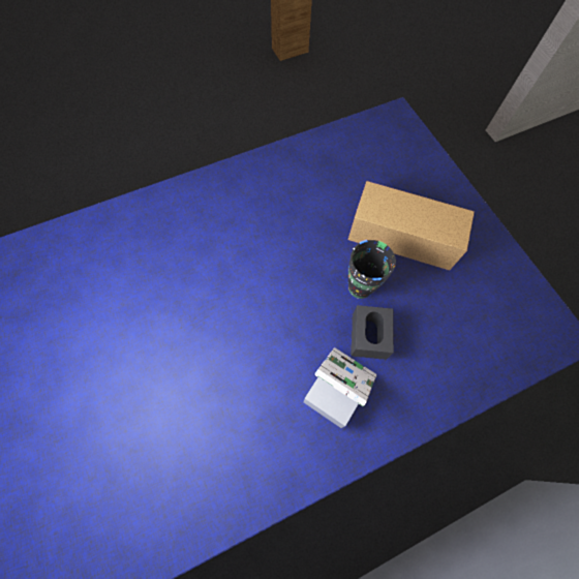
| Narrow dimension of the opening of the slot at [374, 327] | 0.035 m |
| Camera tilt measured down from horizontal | 67 deg |
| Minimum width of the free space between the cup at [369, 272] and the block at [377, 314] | 0.028 m |
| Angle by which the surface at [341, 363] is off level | 49 deg |
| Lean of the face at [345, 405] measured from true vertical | 90 deg |
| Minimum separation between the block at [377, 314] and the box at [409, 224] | 0.150 m |
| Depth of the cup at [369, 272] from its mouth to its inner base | 0.124 m |
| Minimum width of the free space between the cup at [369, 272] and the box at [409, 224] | 0.064 m |
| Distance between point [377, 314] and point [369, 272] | 0.100 m |
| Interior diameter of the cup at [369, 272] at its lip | 0.076 m |
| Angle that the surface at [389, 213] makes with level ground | 0 deg |
